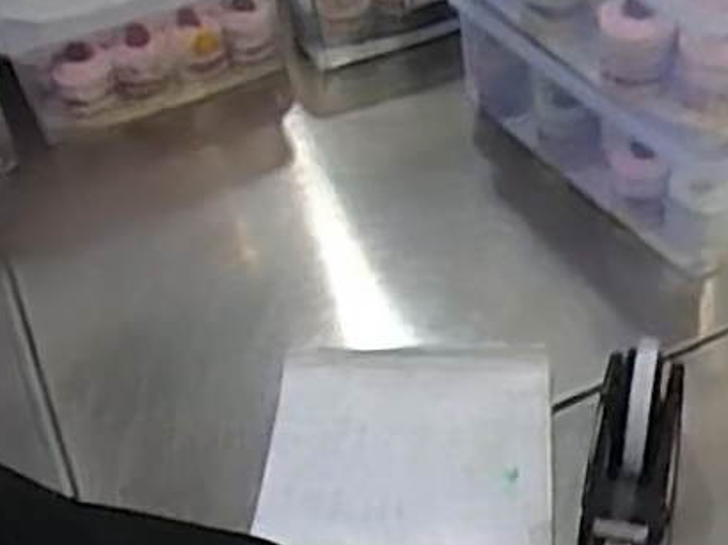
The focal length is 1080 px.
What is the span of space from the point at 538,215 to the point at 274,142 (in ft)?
0.943

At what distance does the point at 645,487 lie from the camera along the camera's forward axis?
2.252 feet

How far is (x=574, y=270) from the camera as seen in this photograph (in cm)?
95.7

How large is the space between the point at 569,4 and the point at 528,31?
57mm

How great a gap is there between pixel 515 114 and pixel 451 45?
0.173 metres

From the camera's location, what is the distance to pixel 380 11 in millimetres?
1106

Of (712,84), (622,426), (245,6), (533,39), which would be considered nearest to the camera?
(622,426)

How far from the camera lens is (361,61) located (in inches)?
44.76

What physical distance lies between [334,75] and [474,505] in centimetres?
55.9

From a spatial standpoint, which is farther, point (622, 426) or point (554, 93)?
point (554, 93)

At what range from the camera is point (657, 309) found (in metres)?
0.867

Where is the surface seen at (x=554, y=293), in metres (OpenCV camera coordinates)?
(0.171, 0.019, 0.955)

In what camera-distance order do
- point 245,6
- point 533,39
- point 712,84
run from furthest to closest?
point 245,6 → point 533,39 → point 712,84

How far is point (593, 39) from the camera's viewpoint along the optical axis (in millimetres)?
835

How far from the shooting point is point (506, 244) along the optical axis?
39.80 inches

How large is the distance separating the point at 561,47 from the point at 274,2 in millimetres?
332

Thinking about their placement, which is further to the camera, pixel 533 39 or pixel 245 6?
pixel 245 6

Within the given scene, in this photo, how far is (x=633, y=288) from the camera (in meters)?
0.907

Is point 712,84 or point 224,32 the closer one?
point 712,84

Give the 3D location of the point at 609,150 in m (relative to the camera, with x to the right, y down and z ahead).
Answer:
(0.209, -0.104, 0.903)

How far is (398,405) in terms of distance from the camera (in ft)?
2.630

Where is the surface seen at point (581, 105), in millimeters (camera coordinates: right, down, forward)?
(185, -142, 908)

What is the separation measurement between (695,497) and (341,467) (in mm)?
253
